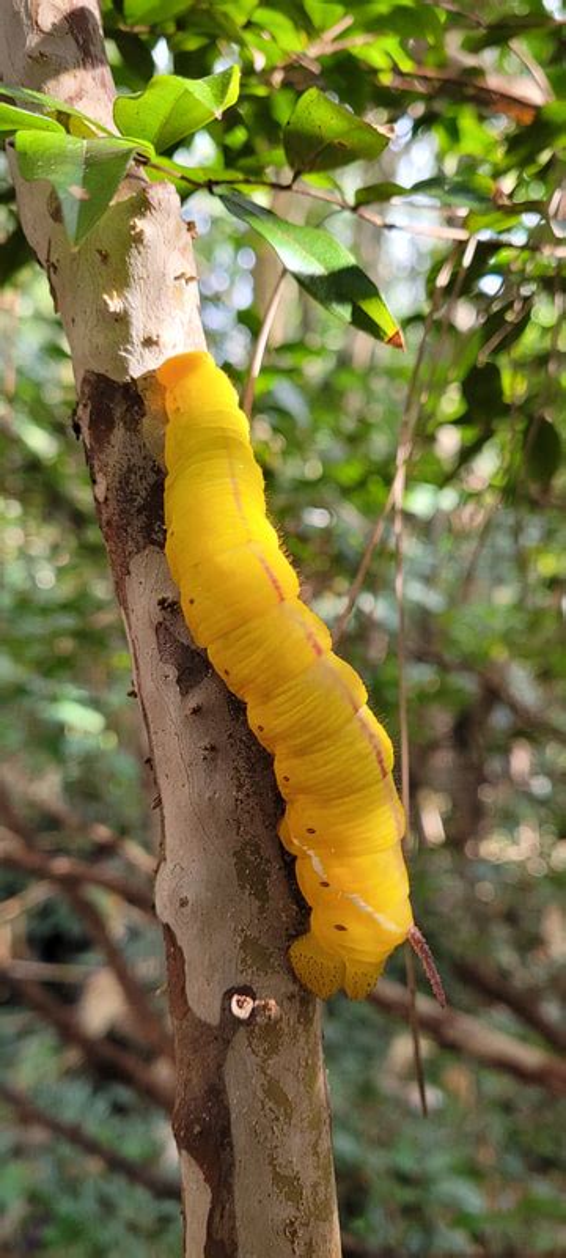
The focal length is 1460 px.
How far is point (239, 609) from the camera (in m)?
0.21
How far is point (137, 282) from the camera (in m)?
0.22
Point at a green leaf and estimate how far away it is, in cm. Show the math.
Location: (323, 269)
Edge pixels: (227, 194), (403, 342)
Span in pixels = sqrt((403 - 227)^2 + (342 - 194)^2) = 230 px
Actual span: about 3.6 cm
Distance from the camera = focal length * actual span / span in pixels = 1460 * 3.6 / 230 = 22.9 cm
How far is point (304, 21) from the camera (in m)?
0.26
